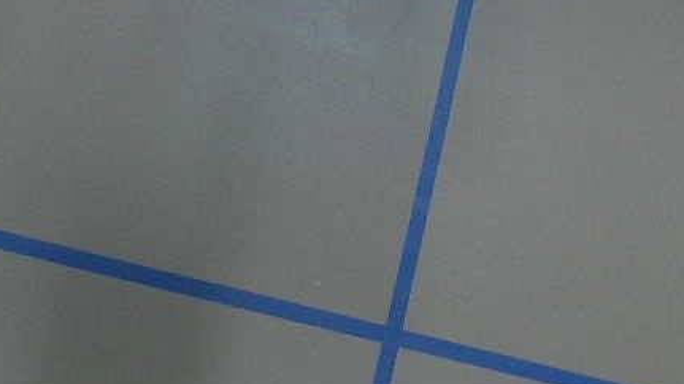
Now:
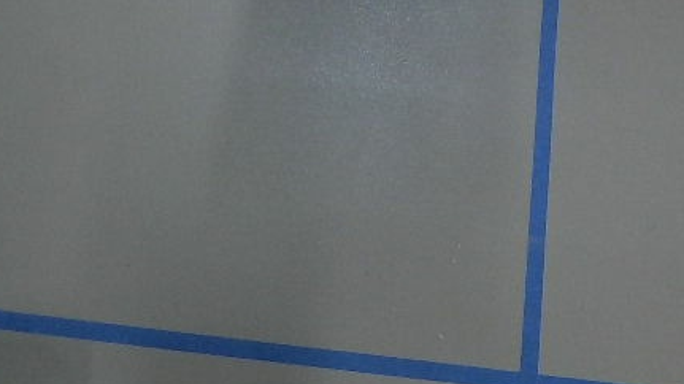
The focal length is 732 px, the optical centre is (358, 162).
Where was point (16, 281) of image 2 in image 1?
out of view
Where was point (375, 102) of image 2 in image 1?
[286, 49]
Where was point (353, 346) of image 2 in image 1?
[229, 281]
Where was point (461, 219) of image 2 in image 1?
[352, 174]
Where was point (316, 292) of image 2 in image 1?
[201, 225]
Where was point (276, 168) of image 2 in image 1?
[179, 100]
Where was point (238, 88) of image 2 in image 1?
[153, 16]
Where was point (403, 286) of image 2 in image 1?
[287, 230]
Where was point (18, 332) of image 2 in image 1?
out of view
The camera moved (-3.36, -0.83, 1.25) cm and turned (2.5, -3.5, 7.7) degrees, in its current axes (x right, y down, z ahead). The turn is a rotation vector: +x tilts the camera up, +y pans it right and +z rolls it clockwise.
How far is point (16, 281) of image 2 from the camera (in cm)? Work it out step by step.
In image 1: out of view, so can't triangulate
Depth by eye ≈ 40.0 cm
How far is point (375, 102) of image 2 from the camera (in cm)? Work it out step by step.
In image 1: (286, 49)
Lens distortion: small
Without the rotation = (286, 49) rotated by (-2.5, 3.5, -7.7) degrees = (319, 89)
Disparity in x = 319 - 375 = -56 px
Pixels from centre = 319 - 358 = -39 px
Depth = (focal length × move right - pixels from centre × move ahead) / disparity = (732 × (-3.36) - (-39) × 1.25) / (-56) = (-2459.52 - (-48.75)) / (-56) = -2410.77 / (-56) = 43.0 cm
